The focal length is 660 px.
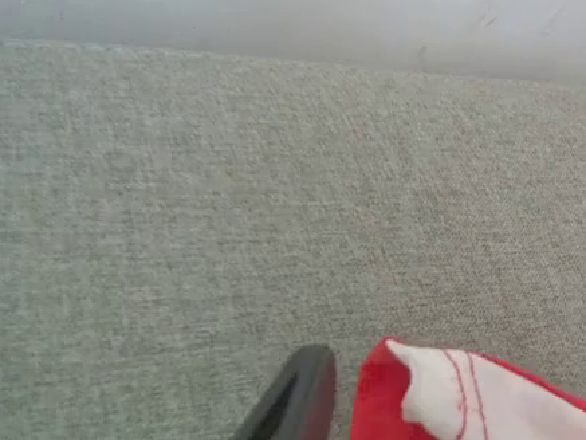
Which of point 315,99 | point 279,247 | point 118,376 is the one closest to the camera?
point 118,376

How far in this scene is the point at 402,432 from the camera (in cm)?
13.7

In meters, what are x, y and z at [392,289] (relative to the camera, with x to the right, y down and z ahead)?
(0.024, 0.017, 0.167)

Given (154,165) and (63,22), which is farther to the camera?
(63,22)

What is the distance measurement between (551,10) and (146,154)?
22.9 centimetres

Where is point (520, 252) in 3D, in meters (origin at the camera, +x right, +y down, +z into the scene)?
(0.064, 0.009, 0.182)

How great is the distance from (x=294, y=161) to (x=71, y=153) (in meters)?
0.05

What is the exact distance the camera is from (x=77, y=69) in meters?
0.19

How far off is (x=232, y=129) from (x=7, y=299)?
68mm

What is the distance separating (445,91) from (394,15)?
10.8cm

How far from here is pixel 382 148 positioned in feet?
0.64

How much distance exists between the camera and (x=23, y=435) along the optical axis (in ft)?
0.44

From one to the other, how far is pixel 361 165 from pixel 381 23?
149 mm

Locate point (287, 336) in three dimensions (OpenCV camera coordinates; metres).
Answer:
(-0.001, 0.026, 0.155)

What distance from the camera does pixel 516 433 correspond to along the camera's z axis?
4.89 inches

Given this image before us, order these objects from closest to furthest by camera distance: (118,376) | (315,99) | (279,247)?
(118,376) < (279,247) < (315,99)

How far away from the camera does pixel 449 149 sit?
0.659 feet

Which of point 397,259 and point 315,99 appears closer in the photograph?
point 397,259

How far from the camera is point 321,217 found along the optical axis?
176mm

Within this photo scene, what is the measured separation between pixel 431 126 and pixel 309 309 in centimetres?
7.7

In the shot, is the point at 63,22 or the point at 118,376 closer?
the point at 118,376

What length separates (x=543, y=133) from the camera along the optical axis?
21.5cm

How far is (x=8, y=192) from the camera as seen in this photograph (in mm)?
164
